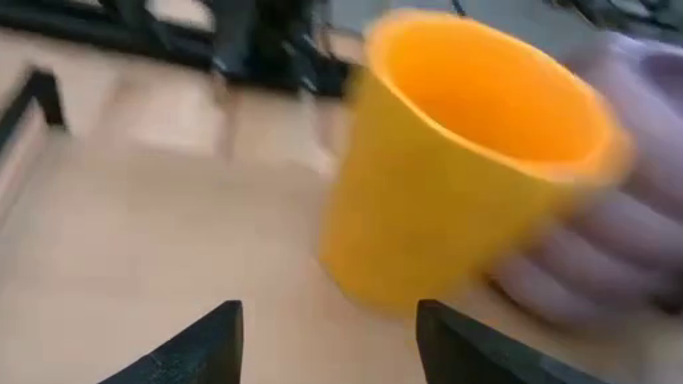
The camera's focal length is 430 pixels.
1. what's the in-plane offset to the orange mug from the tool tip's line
3.9 centimeters right, 3.0 centimeters up.
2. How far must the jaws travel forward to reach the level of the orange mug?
2.9 centimeters.
